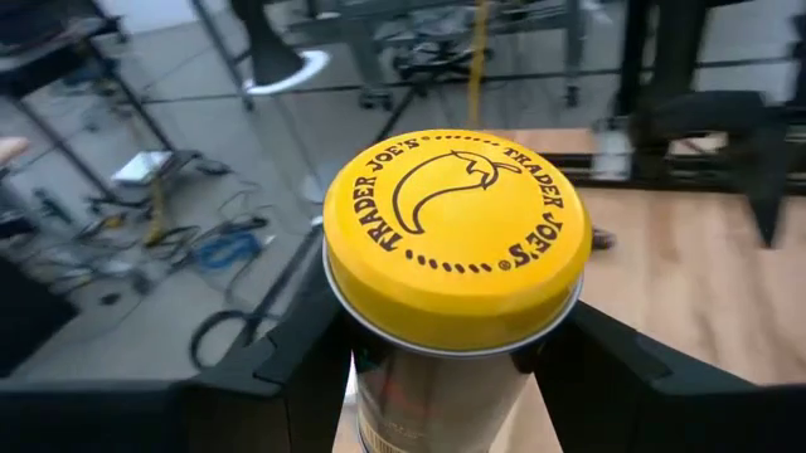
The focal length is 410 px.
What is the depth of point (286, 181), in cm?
244.1
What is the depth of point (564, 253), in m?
0.066
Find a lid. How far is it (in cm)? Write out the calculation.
Location: (457, 224)
Edges: (326, 240), (591, 240)
Span in pixels = 591 − 326 = 265 px
Actual span ≈ 4.5 cm
Distance = focal length × actual span ÷ span in pixels = 410 × 4.5 ÷ 265 = 7.0 cm
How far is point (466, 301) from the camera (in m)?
0.060
